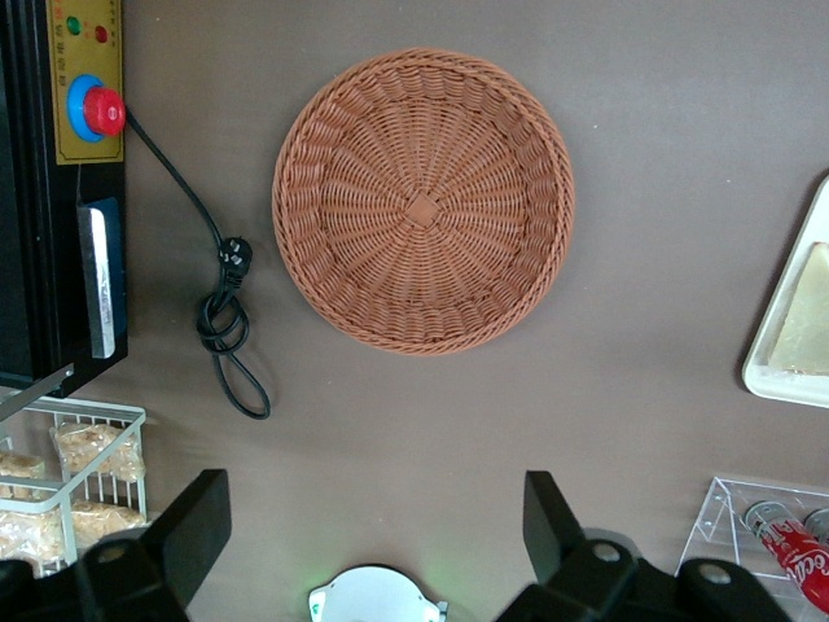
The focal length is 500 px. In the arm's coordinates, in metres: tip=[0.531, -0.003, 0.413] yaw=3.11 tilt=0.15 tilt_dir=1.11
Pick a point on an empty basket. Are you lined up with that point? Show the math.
Empty basket: at (424, 200)
Going straight down, the gripper lands at: (427, 255)
Offset right in the picture ≈ -0.003 m
Offset up in the picture ≈ 0.059 m
Picture right, in the arm's axes = (cos(yaw), sin(yaw)) = (cos(3.11), sin(3.11)) = (-1.000, 0.032)
Picture up, in the arm's axes = (-sin(yaw), cos(yaw)) = (-0.032, -1.000)
Move = offset right * picture right + offset up * picture up = -0.003 * (-1.000, 0.032) + 0.059 * (-0.032, -1.000) = (0.001, -0.059) m
New position = tip + move = (0.531, -0.003) + (0.001, -0.059) = (0.532, -0.062) m
Distance to move = sqrt(0.001^2 + (-0.059)^2) = 0.059 m
Lined up (within 0.02 m)? 0.059 >= 0.02, so no
